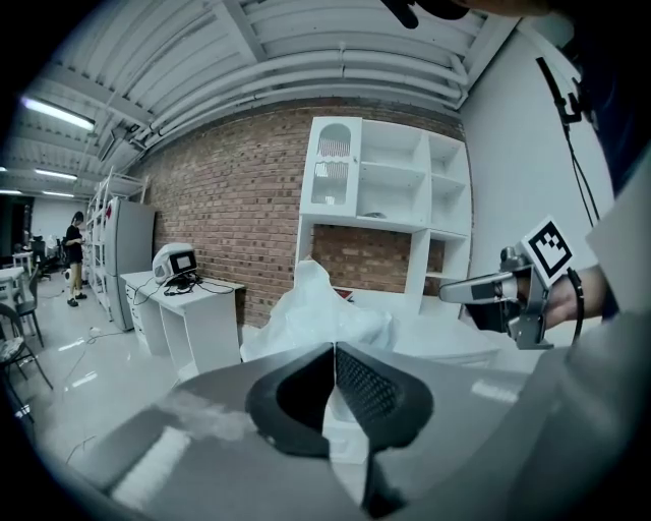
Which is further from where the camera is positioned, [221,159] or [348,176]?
[221,159]

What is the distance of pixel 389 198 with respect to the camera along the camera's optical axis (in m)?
0.947

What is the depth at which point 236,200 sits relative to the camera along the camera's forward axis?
1.140 meters

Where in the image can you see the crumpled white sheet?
[329, 309]

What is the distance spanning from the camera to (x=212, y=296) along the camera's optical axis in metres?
0.833

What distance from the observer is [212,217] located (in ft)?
3.872

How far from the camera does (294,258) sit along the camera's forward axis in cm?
112.2

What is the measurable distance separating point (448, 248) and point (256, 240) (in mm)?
1403

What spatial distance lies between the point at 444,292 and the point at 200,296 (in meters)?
1.127

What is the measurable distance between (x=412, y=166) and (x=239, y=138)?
5.037 ft

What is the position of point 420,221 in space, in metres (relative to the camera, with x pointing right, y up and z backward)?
(0.523, 0.245, -0.795)

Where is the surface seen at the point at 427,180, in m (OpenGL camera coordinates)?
(0.539, 0.459, -0.703)

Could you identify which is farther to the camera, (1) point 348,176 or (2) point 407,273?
(2) point 407,273

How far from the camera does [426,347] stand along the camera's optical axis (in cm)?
50.8

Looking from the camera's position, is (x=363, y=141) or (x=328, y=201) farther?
(x=363, y=141)

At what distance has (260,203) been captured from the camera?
1.118 meters

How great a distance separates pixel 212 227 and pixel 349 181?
1.266 m

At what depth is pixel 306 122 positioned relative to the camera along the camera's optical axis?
1.027 meters
